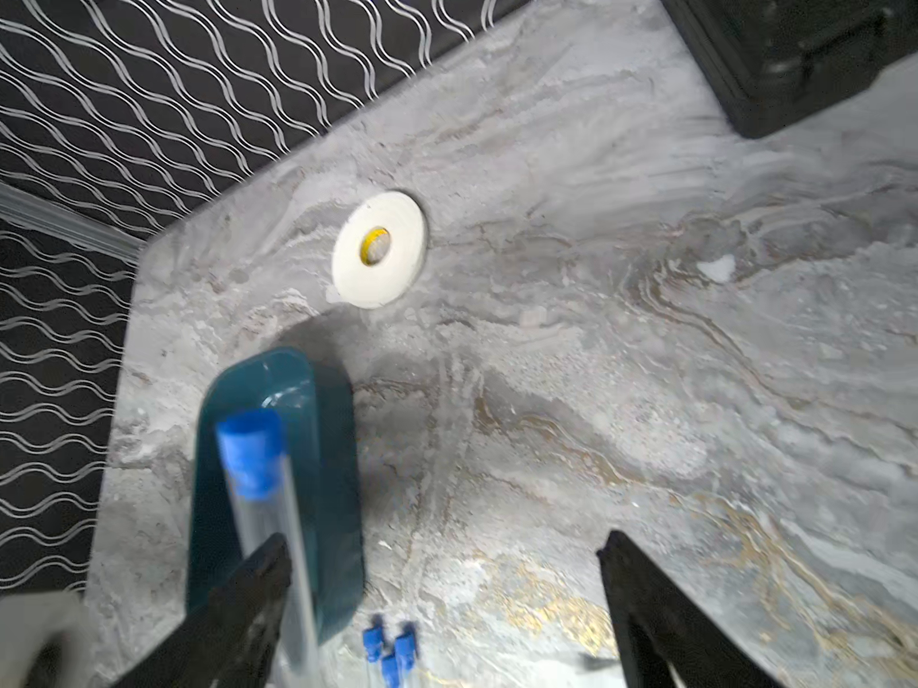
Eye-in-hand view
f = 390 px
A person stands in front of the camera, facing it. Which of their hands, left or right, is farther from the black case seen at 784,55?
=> right
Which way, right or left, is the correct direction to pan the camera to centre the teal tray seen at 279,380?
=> left
